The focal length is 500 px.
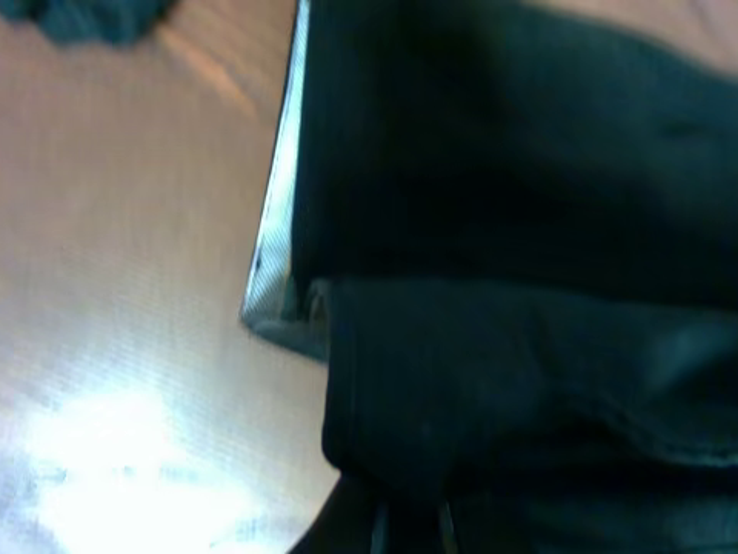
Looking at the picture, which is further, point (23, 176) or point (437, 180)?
point (437, 180)

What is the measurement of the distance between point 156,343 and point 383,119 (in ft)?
0.561

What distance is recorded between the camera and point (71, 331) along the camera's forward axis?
250 mm

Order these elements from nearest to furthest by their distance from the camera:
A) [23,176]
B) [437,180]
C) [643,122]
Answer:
[23,176] → [437,180] → [643,122]

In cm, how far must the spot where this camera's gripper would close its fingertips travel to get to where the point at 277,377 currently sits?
18.6

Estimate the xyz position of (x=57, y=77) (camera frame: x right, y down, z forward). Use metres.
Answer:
(-0.147, -0.095, 0.249)

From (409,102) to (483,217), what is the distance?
0.081 m

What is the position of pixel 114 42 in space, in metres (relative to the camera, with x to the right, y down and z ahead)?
(-0.122, -0.113, 0.249)

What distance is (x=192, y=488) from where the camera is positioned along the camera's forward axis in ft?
0.858

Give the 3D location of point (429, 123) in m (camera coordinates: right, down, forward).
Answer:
(0.036, -0.091, 0.294)

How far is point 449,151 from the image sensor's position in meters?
0.295

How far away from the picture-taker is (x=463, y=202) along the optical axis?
0.295 m

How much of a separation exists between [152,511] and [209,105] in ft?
0.680

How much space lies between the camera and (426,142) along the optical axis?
0.293 meters

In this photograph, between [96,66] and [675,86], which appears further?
[675,86]

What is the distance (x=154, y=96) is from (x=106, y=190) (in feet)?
0.172

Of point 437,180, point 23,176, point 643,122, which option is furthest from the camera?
point 643,122

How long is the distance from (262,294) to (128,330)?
0.066 metres

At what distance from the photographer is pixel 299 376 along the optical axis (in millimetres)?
274

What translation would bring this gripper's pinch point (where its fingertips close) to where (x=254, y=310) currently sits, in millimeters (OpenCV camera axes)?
(-67, -17, 174)

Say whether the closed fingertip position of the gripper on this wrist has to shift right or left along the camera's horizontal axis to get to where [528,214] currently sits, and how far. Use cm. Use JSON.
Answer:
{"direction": "right", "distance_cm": 9.2}

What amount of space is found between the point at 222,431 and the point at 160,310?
70 millimetres

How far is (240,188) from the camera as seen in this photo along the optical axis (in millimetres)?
267

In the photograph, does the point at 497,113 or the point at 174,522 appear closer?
the point at 174,522

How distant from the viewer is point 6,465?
0.799 feet

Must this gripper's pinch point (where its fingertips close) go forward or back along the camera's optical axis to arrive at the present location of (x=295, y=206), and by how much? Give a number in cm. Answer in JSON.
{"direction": "forward", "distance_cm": 17.8}

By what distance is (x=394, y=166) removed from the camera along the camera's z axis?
0.288m
